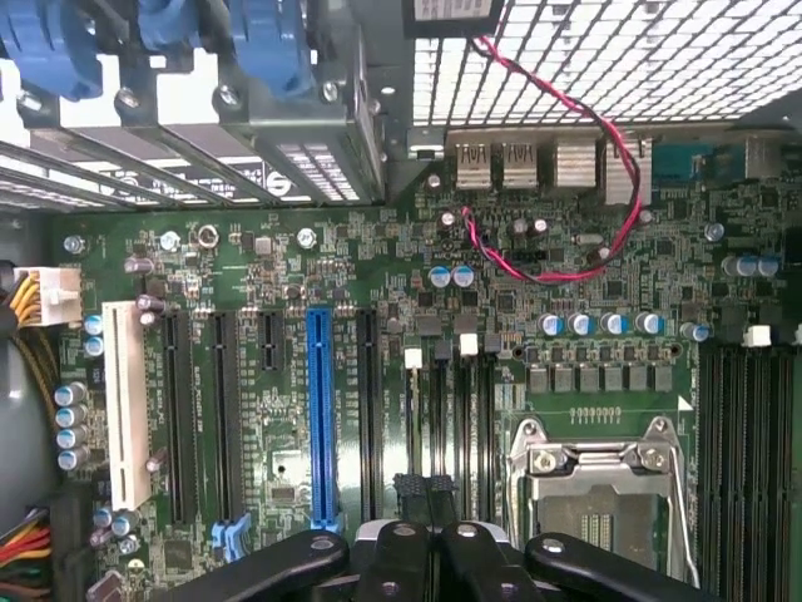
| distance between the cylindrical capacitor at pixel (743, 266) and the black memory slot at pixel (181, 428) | 24 centimeters |
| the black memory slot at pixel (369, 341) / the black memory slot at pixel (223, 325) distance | 6 centimeters |
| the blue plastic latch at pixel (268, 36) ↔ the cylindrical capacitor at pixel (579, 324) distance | 16 centimeters |
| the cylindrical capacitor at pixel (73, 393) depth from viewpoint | 21 centimeters |
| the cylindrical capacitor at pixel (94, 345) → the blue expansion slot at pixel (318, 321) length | 9 centimeters |
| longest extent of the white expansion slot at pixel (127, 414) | 9 centimeters |
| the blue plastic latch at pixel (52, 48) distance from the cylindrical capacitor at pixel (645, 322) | 20 centimeters |
